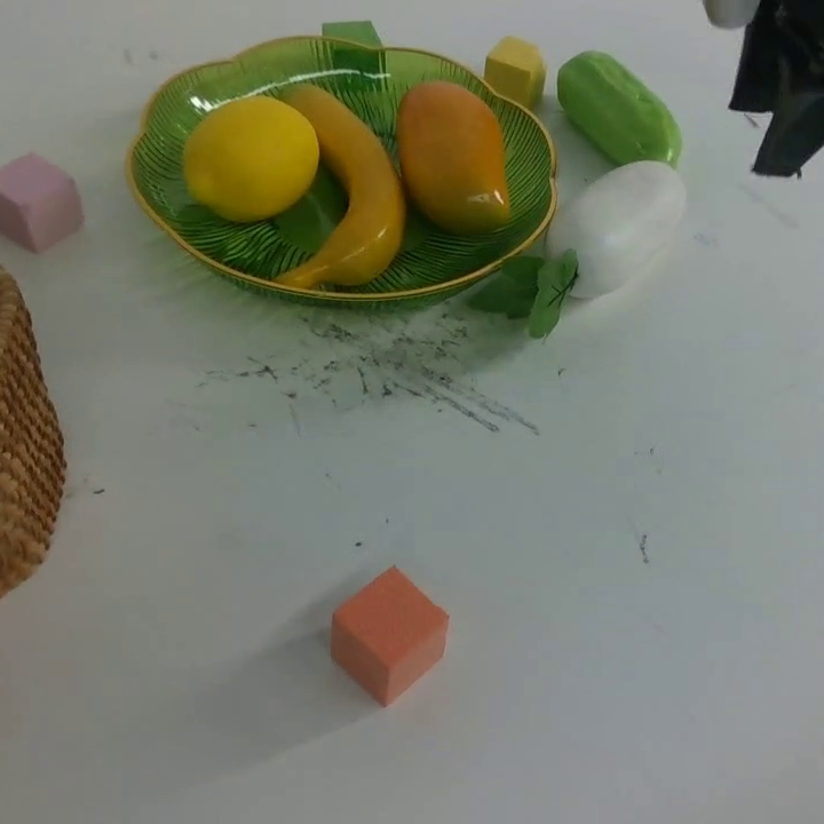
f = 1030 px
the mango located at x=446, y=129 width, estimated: 60 millimetres.
